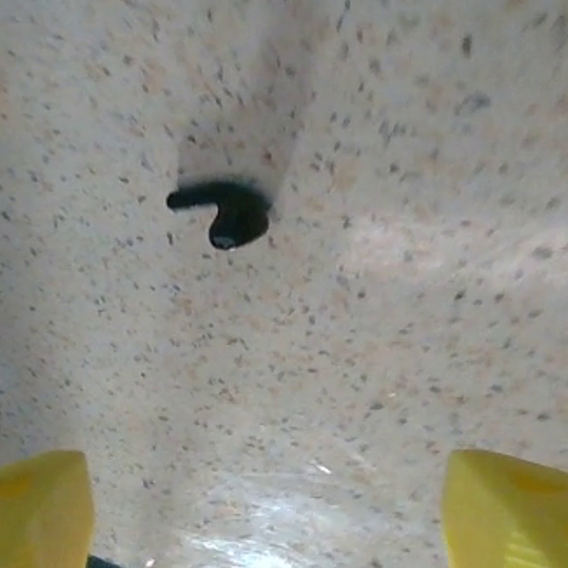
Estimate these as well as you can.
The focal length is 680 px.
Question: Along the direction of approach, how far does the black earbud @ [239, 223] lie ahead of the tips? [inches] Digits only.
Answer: 3.5

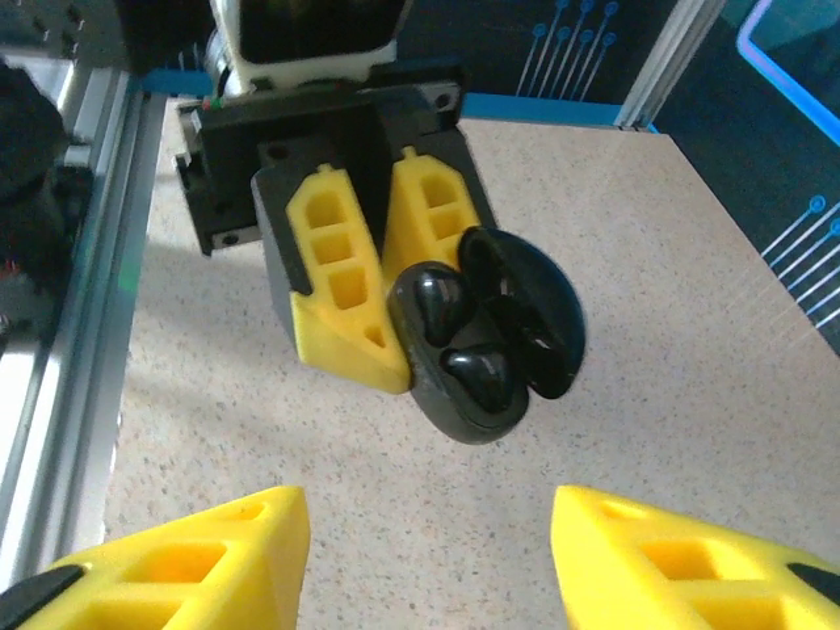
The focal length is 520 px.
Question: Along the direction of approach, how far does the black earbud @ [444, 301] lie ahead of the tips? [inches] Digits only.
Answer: 1.9

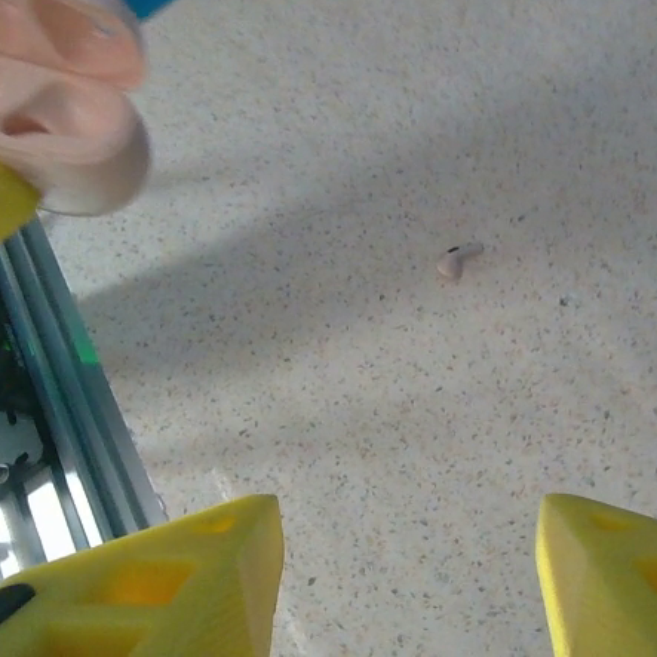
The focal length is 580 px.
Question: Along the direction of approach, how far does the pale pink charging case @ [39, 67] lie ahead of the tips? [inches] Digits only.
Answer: 2.3

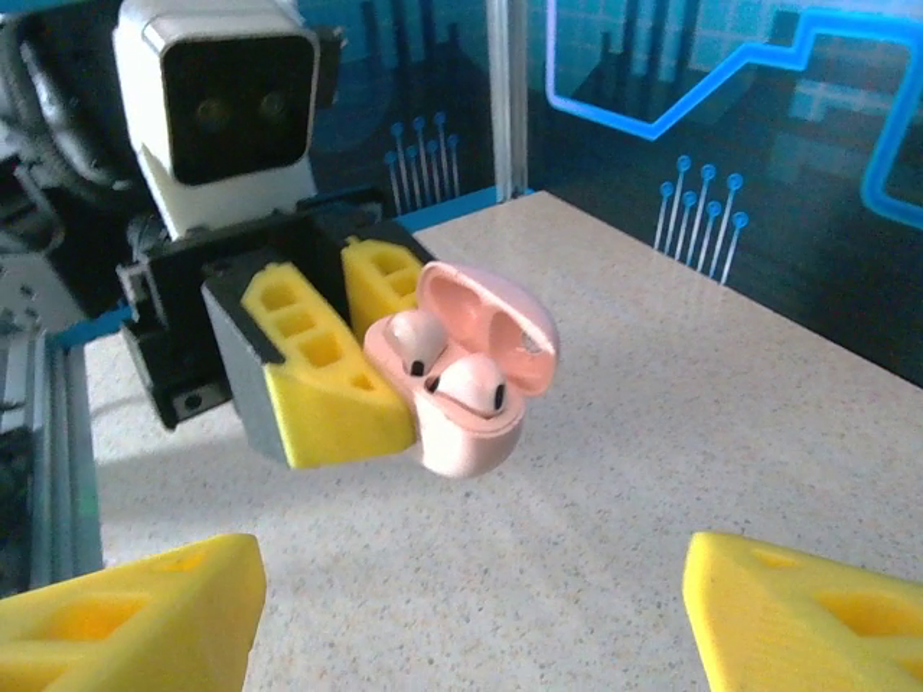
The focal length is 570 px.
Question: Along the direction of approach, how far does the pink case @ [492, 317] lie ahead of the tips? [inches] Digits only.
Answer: 2.5

